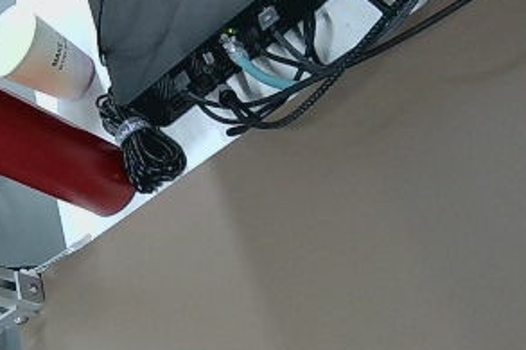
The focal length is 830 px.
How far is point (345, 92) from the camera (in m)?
0.55
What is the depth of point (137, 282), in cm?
61.4
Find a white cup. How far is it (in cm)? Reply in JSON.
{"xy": [38, 54], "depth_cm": 78.0}
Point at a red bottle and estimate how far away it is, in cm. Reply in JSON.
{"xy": [8, 133], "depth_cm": 65.0}
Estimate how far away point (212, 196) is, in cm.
59.5
